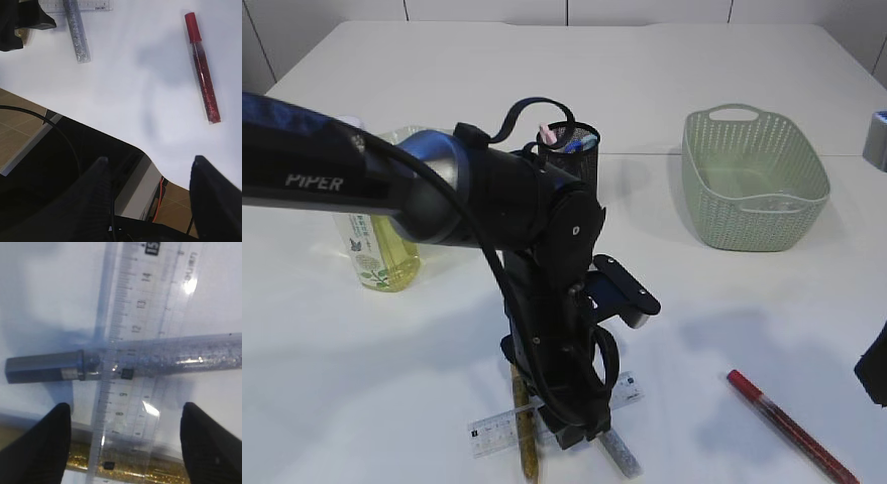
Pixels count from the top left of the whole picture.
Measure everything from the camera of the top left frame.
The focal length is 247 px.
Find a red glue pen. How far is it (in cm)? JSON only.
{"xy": [203, 70], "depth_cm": 28.6}
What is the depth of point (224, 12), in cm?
28.5
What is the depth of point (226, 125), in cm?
30.1
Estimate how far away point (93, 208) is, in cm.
9.0
